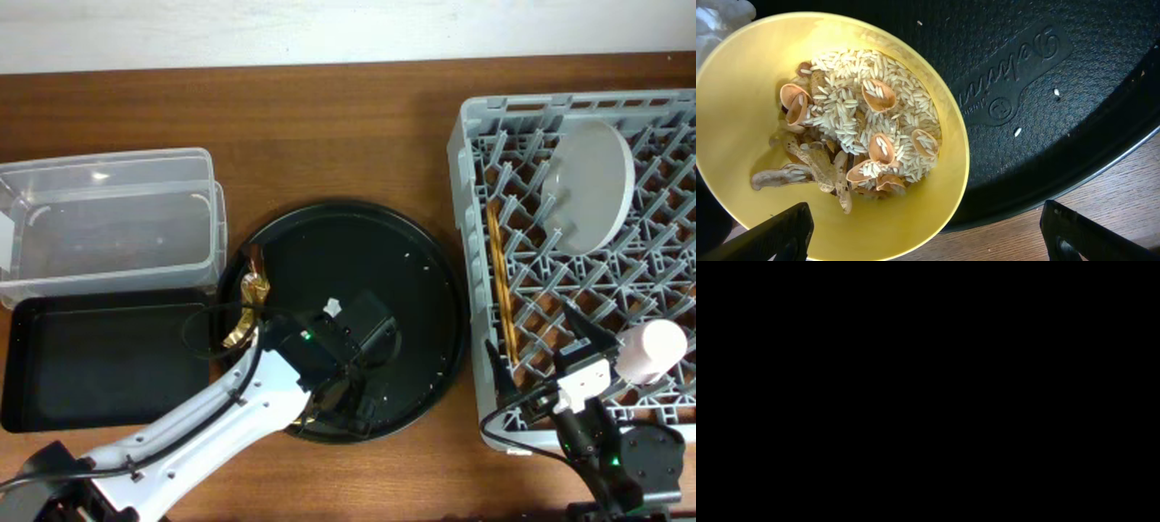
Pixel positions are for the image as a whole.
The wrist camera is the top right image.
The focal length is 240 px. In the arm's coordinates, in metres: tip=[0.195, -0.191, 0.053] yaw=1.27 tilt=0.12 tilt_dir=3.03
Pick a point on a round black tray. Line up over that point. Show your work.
Round black tray: pixel (1058, 95)
Spot straight below the gripper: (928, 168)
Offset right in the picture ≈ 0.076 m
Offset up in the picture ≈ 0.038 m
Picture right, in the arm's axes = (cos(yaw), sin(yaw)) = (cos(1.27), sin(1.27)) = (0.296, 0.955)
Picture up, in the arm's axes = (-sin(yaw), cos(yaw)) = (-0.955, 0.296)
Move = offset right × picture right + offset up × picture up = 0.076 × (0.296, 0.955) + 0.038 × (-0.955, 0.296) = (-0.014, 0.084) m
New position = tip + move = (0.195, -0.191) + (-0.014, 0.084) = (0.181, -0.107) m
Distance to move = √((-0.014)² + 0.084²) = 0.085 m
Lined up already (within 0.02 m)? 0.085 ≥ 0.02, so no
